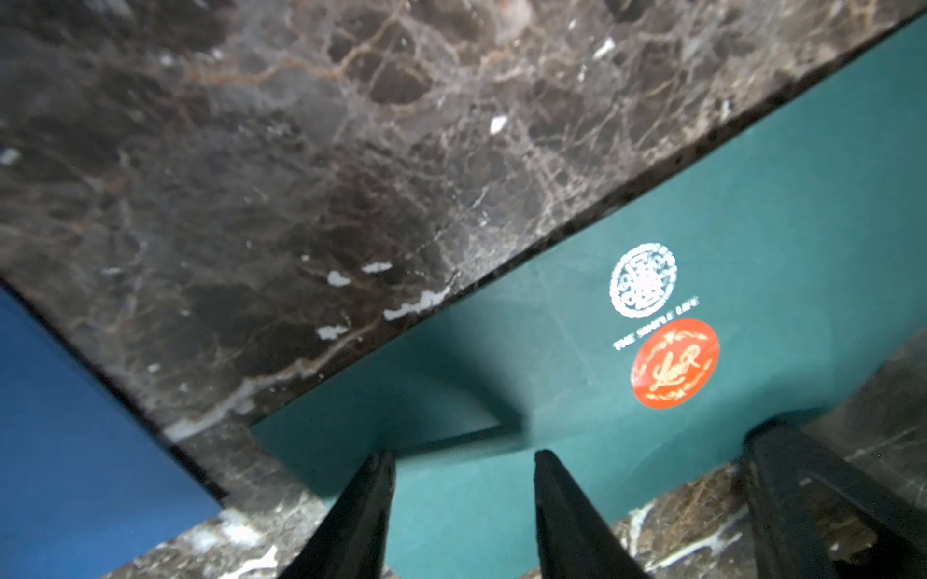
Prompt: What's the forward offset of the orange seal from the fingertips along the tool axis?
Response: 2.0 cm

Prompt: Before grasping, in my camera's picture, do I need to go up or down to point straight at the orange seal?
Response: up

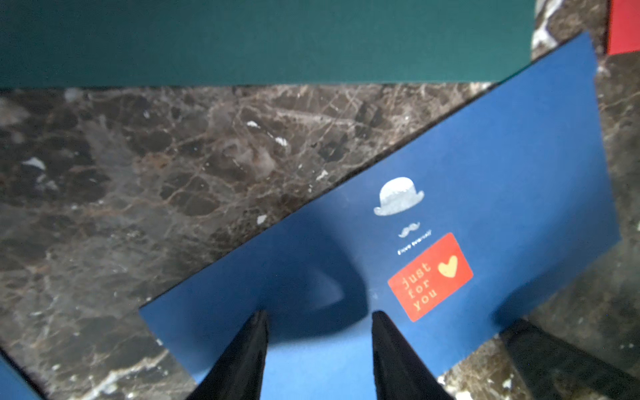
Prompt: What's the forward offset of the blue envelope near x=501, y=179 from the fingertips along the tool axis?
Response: 3.3 cm

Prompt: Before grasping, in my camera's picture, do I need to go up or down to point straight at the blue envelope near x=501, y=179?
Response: up

